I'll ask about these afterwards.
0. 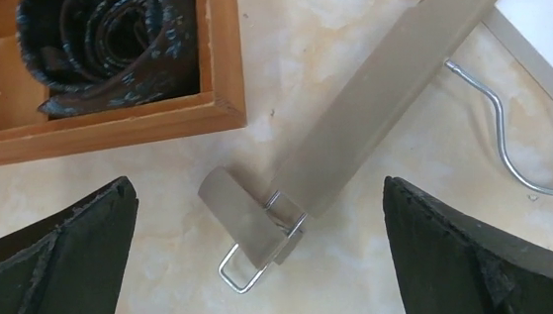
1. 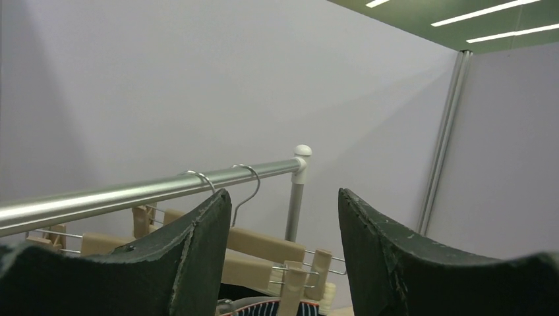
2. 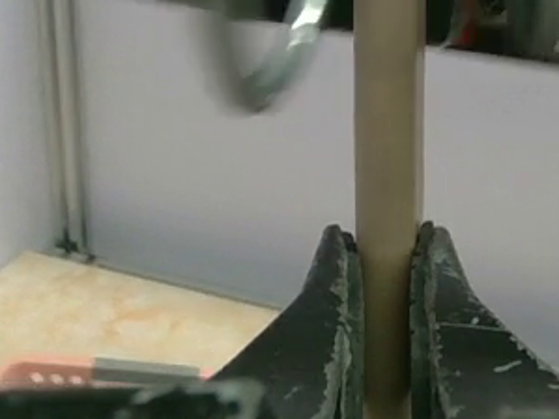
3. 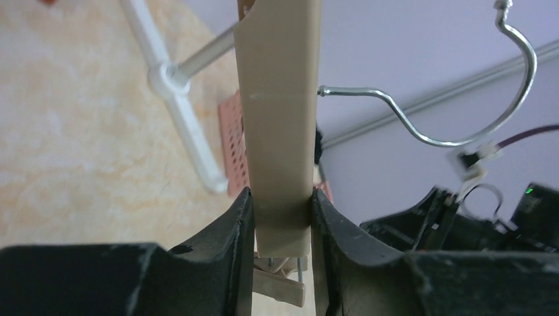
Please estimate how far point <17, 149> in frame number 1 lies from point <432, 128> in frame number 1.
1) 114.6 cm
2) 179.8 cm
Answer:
1) 114.6 cm
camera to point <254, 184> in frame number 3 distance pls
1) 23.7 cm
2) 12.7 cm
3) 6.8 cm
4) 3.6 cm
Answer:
2) 12.7 cm
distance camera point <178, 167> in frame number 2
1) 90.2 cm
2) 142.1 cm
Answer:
1) 90.2 cm
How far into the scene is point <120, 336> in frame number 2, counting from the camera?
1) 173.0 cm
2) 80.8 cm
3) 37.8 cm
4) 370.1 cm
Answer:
2) 80.8 cm
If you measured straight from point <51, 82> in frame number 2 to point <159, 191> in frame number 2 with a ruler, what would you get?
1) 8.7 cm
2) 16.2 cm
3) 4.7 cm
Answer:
2) 16.2 cm
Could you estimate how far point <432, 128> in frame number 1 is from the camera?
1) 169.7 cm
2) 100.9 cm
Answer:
2) 100.9 cm
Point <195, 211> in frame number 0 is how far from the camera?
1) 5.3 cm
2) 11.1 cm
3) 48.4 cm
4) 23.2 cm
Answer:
4) 23.2 cm
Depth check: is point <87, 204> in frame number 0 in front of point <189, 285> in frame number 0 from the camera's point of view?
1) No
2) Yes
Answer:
2) Yes
